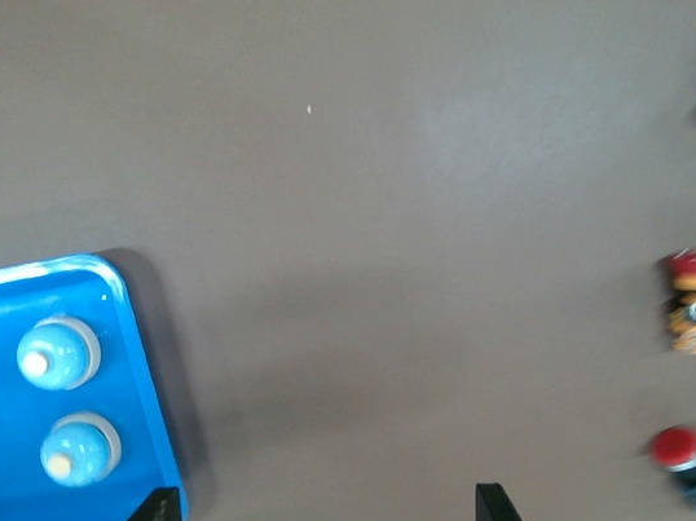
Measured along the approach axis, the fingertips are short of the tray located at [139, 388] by 0.25 meters.
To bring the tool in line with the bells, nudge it left.
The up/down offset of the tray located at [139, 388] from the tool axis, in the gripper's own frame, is 0.03 meters down.
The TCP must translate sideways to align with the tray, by 0.17 meters left.
